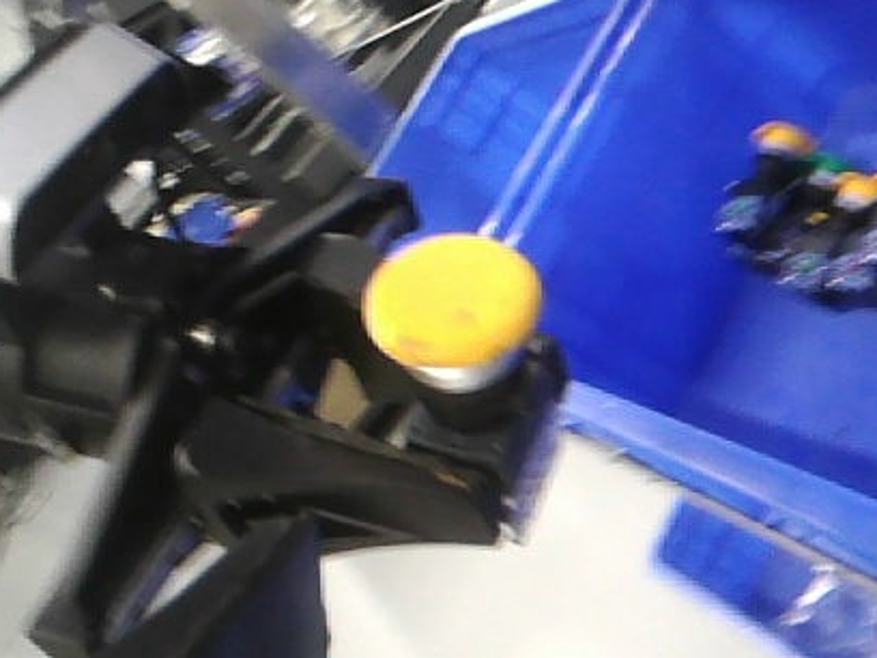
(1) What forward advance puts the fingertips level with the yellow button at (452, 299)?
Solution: 0.113 metres
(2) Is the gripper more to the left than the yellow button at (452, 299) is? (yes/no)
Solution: no
